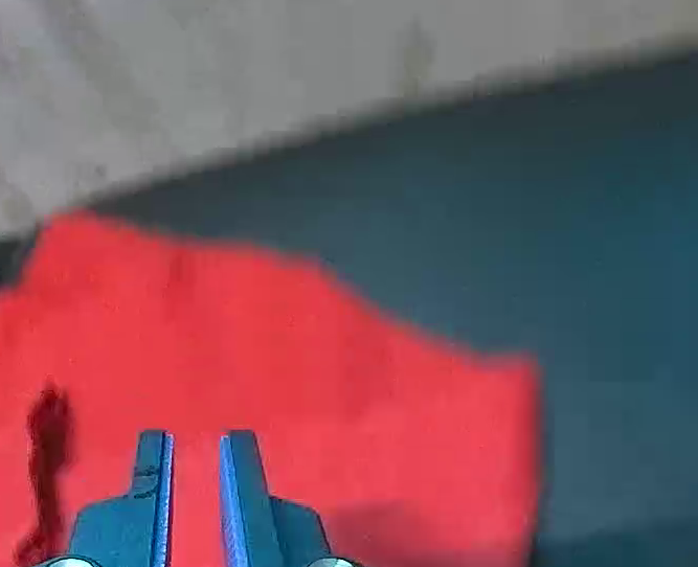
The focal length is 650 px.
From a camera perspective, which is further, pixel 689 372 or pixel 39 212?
pixel 39 212

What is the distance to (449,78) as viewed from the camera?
519mm

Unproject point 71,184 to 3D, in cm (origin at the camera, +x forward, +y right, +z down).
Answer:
(58.0, -26.9, -9.8)

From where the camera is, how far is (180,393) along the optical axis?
0.272 metres

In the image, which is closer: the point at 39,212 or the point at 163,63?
the point at 163,63

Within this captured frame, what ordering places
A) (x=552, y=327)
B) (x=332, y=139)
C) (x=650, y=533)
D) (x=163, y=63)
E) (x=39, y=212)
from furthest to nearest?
(x=39, y=212)
(x=163, y=63)
(x=332, y=139)
(x=552, y=327)
(x=650, y=533)

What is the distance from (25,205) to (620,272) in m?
0.566

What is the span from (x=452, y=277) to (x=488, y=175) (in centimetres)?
6.5

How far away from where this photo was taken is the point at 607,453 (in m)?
0.224

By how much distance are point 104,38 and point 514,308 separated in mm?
380

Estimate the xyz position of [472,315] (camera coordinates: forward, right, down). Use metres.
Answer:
(0.273, 0.054, 0.014)

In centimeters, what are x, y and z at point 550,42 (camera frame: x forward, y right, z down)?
(49.2, 17.8, -19.4)

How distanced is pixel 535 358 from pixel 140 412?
0.561 feet

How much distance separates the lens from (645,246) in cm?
27.0

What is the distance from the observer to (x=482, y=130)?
0.343 m

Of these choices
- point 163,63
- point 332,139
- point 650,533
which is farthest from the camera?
point 163,63

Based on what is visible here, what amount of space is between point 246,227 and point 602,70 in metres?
0.237

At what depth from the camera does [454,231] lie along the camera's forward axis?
0.992 ft

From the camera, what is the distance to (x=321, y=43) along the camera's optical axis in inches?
19.08

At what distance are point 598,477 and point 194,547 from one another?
0.154 meters

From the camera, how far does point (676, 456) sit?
0.214 meters

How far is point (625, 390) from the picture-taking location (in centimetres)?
23.7

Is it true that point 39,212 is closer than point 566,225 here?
No
